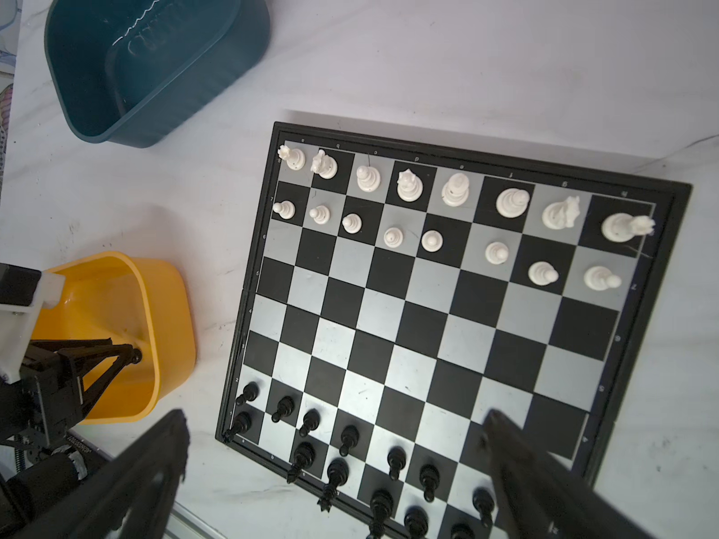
The z-distance from the camera to pixel (220, 279) is 33.2 cm.
Of pixel (451, 193) and pixel (256, 221), the more remote from the camera is pixel (256, 221).
In camera coordinates, pixel (672, 491) has a depth of 25.0 cm.
The real-world distance between pixel (299, 108) and pixel (672, 491) is approximately 41.9 cm.
